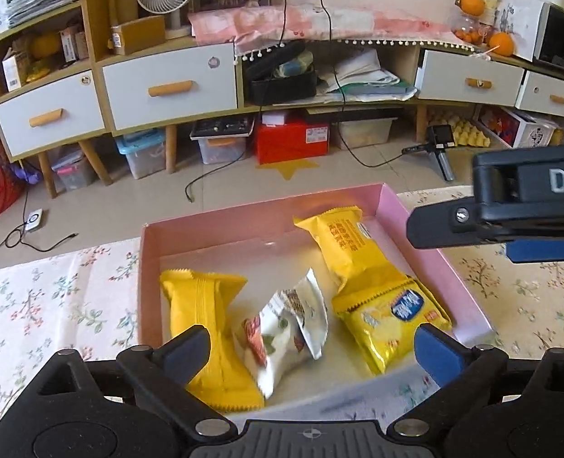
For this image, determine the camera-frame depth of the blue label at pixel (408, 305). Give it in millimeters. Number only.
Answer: 257
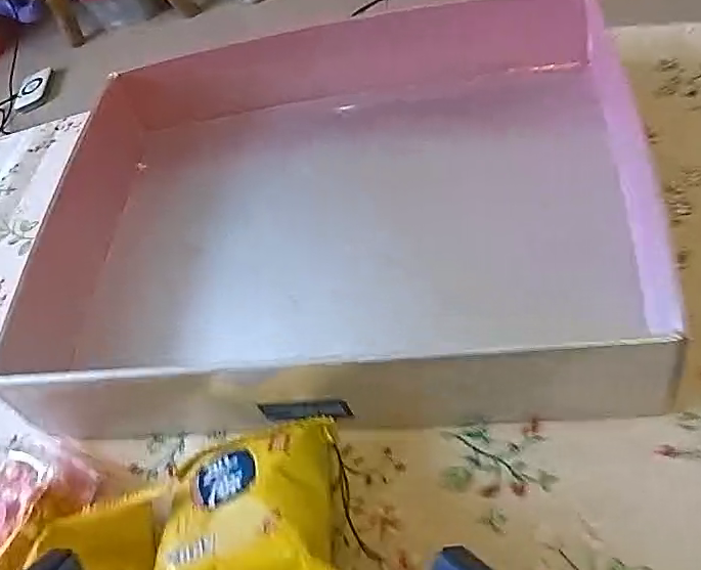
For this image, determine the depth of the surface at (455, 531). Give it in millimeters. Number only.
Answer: 240
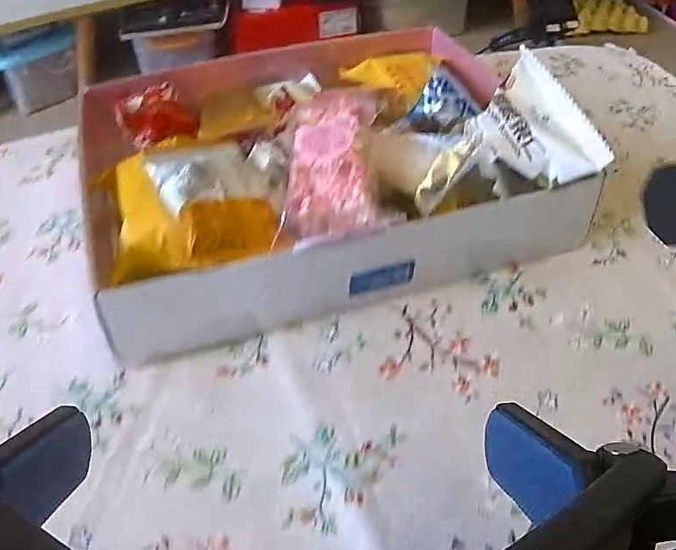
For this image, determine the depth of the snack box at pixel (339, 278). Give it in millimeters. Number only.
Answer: 293
